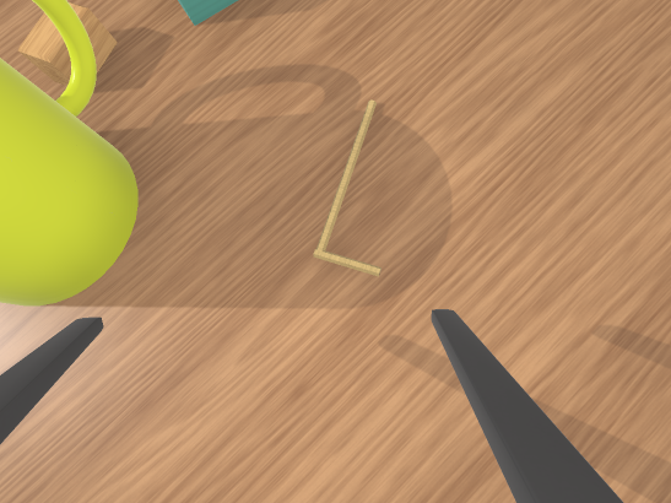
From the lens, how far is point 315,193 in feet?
0.60

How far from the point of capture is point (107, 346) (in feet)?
0.58

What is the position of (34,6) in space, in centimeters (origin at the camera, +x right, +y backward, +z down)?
(-17.9, -23.5, -14.5)

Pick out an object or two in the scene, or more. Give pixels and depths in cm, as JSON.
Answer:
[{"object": "hex key", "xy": [339, 200], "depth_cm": 17.7}, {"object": "block", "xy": [54, 50], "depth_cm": 19.1}, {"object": "mug", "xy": [26, 161], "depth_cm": 13.2}]

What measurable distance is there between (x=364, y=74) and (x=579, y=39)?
10.3 cm

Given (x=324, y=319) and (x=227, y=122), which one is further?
(x=227, y=122)

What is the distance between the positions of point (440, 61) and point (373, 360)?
145mm

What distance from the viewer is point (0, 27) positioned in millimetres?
234

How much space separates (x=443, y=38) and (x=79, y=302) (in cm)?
21.5

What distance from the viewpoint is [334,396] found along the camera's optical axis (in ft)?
0.52

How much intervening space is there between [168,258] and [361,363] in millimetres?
99

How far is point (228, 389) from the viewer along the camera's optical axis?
6.49 inches

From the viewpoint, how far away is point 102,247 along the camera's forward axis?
6.88 inches

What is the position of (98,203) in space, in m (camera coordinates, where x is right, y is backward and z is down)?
(-0.099, -0.166, -0.020)

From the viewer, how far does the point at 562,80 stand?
183 millimetres

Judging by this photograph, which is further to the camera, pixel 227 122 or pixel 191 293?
pixel 227 122

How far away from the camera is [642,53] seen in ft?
0.60
